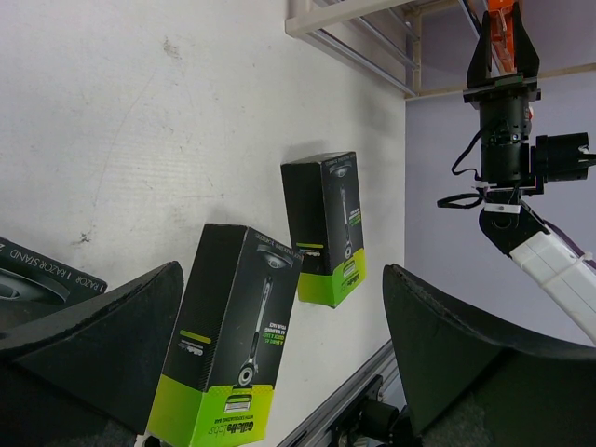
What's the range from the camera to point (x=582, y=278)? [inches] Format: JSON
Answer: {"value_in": 16.9}
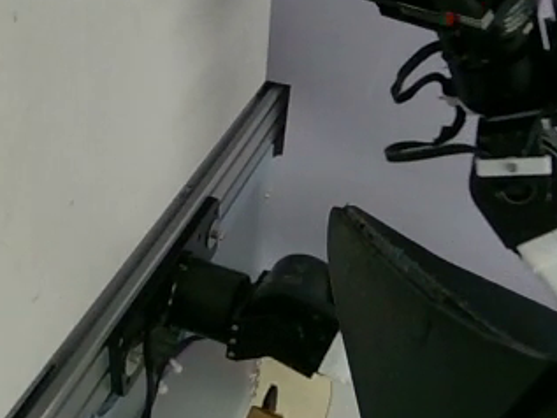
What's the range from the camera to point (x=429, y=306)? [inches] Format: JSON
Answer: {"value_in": 3.9}
